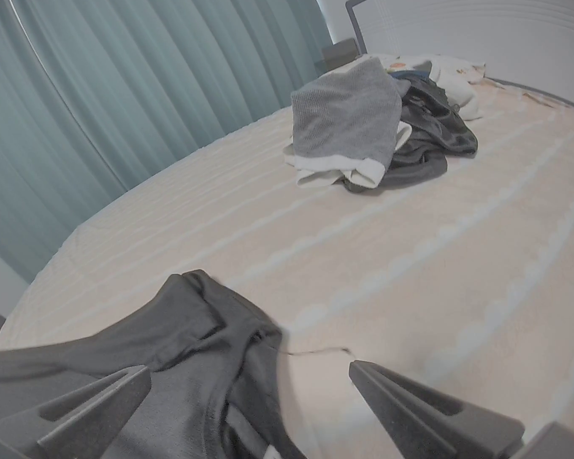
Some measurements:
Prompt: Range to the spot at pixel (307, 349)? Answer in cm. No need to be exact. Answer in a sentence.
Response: It's about 14 centimetres away.

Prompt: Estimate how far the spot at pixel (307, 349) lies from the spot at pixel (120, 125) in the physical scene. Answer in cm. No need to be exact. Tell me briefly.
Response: About 160 centimetres apart.

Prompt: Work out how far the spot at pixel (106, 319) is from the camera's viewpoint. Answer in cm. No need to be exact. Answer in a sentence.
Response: It's about 22 centimetres away.

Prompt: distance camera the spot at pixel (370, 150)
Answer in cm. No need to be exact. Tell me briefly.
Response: 26 centimetres or so.

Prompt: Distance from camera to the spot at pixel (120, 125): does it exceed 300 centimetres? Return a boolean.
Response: false

